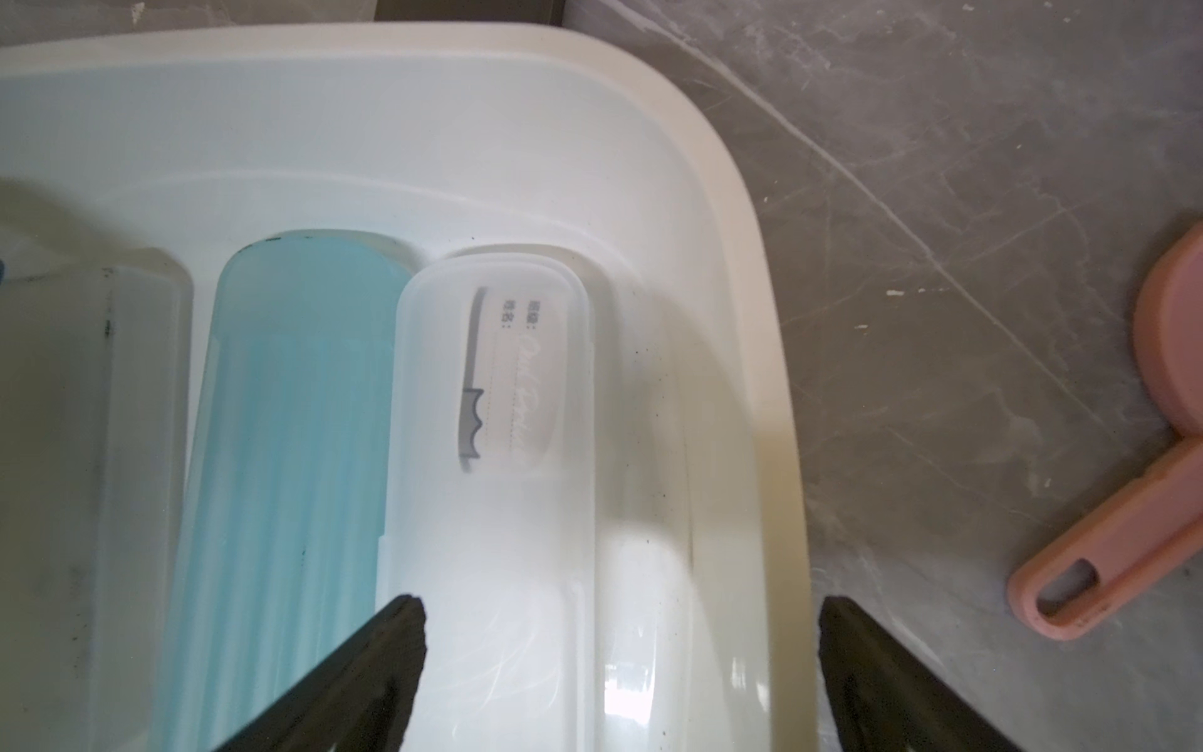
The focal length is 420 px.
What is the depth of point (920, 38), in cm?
17.0
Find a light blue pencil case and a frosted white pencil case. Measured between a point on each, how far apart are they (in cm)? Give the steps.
Light blue pencil case: at (292, 424), depth ≈ 15.9 cm
Frosted white pencil case: at (496, 487), depth ≈ 15.2 cm
Offset in the image plane ≈ 8.2 cm
Depth offset = 15.9 - 15.2 = 0.7 cm
Total distance = √(offset in the image plane² + depth offset²) = √(8.2² + 0.7²) = 8.2 cm
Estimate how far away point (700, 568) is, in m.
0.151
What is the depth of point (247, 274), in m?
0.165
